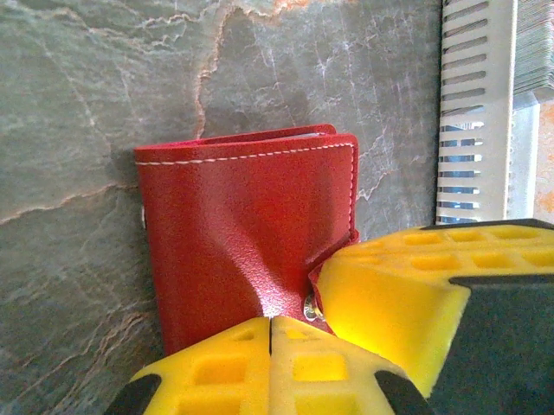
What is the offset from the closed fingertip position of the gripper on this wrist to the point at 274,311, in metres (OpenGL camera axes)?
(-0.001, 0.006, -0.002)

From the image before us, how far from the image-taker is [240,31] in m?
0.10

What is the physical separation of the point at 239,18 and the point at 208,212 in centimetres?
6.2

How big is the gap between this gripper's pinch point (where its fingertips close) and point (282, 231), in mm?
28

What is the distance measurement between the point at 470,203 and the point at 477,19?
10.7 centimetres

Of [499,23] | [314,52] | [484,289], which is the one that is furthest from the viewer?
[499,23]

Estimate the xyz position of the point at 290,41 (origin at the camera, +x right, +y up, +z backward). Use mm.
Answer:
(6, 57, -117)

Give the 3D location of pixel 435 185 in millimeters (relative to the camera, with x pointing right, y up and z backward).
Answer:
(108, 15, -225)

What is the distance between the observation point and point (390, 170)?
177 mm

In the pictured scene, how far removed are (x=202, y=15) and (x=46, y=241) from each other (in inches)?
2.72

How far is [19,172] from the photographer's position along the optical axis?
6.5cm

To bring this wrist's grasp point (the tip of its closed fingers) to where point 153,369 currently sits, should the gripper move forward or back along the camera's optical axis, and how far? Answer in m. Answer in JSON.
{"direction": "back", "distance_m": 0.028}

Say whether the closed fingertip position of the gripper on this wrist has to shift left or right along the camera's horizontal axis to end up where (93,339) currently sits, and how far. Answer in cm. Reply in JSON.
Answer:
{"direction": "left", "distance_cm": 4.2}

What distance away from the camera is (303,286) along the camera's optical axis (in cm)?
10.3

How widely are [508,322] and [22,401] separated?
0.321 ft

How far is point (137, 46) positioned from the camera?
7.9 centimetres

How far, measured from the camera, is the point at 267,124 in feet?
0.37

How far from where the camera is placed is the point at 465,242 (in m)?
0.10

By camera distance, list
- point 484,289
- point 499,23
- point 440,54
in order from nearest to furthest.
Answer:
point 484,289 → point 499,23 → point 440,54

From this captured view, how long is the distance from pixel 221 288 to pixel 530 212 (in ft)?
0.91

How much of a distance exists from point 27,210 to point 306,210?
6.7 centimetres

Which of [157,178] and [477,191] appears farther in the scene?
[477,191]

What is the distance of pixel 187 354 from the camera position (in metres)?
0.07

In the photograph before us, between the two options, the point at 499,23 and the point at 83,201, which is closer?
the point at 83,201

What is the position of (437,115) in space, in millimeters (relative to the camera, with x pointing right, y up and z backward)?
(107, 60, -220)

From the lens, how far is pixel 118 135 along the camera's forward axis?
0.08 meters

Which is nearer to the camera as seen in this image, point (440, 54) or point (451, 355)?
point (451, 355)
